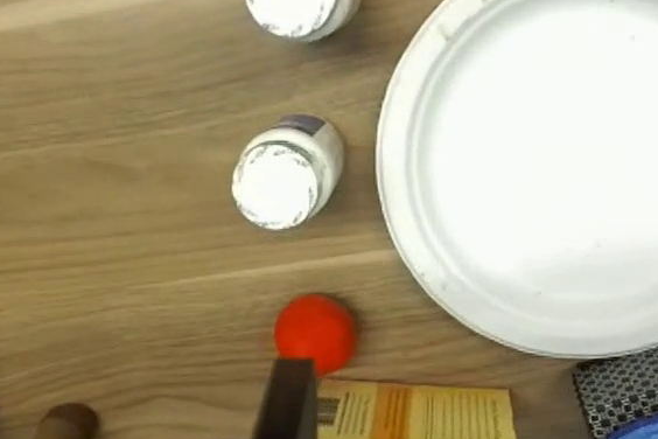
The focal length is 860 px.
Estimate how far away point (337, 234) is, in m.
0.479
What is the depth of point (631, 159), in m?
0.449
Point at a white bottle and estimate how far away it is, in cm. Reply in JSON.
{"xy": [286, 174], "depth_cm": 38.4}
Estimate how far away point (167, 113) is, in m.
0.466
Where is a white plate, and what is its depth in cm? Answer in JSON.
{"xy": [597, 124], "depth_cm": 44.6}
